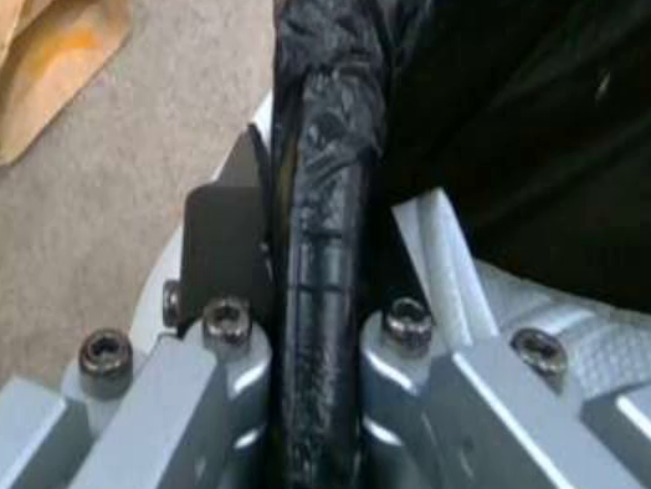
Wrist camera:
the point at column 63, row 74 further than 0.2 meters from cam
yes
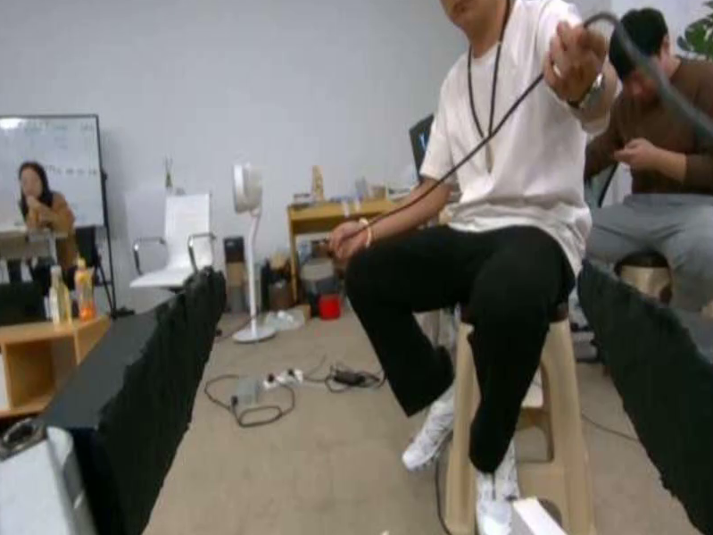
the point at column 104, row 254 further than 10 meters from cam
no
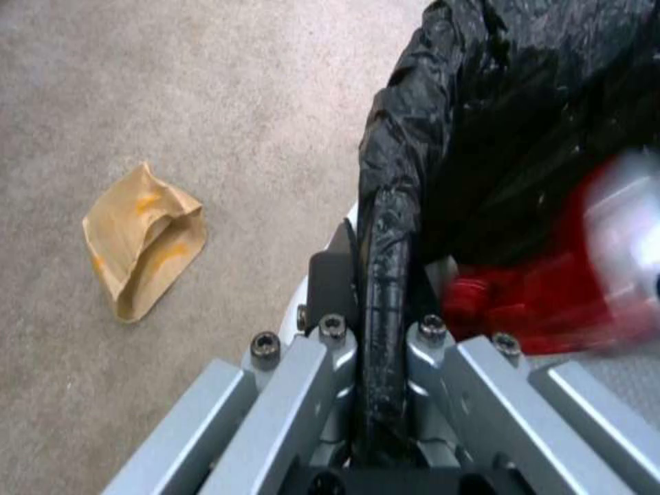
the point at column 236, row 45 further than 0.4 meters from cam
yes
